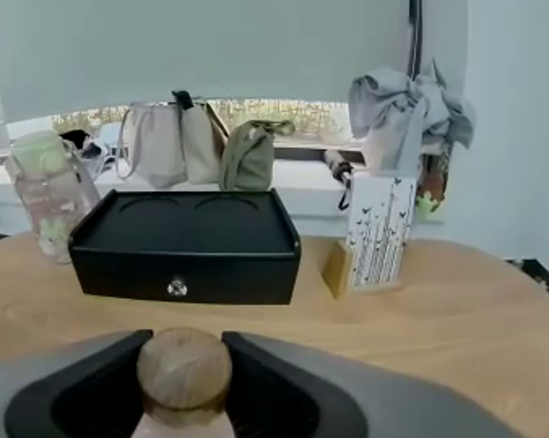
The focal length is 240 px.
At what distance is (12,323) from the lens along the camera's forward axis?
0.506 feet

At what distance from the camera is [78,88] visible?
0.657 m

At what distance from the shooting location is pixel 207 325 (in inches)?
8.92

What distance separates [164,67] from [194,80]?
11.5 cm

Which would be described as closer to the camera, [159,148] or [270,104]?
[159,148]

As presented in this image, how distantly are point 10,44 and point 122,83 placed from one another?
1.882ft

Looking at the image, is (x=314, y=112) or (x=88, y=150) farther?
(x=314, y=112)

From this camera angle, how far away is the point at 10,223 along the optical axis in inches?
26.49

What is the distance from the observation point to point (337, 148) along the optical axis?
101.4 cm

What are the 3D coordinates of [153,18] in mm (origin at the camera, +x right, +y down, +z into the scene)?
(-355, -692, 619)

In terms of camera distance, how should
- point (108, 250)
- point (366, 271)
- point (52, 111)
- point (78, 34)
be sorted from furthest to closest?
point (52, 111)
point (78, 34)
point (366, 271)
point (108, 250)

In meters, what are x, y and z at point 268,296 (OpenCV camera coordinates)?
(-0.004, 0.081, 0.258)

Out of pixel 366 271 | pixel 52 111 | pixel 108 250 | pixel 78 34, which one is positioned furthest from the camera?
pixel 52 111

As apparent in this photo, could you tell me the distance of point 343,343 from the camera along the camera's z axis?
0.235 metres

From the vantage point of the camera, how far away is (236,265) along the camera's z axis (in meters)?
0.233

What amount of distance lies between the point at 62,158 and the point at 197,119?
43.3cm

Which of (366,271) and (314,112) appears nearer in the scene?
(366,271)

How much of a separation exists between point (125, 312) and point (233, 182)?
1.582 ft

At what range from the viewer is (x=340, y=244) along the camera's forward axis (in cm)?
27.9

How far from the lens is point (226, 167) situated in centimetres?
65.1

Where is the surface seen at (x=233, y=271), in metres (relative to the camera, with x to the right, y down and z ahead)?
(-0.039, 0.052, 0.236)

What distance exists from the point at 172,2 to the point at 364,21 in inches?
26.19

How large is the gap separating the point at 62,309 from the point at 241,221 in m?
0.233
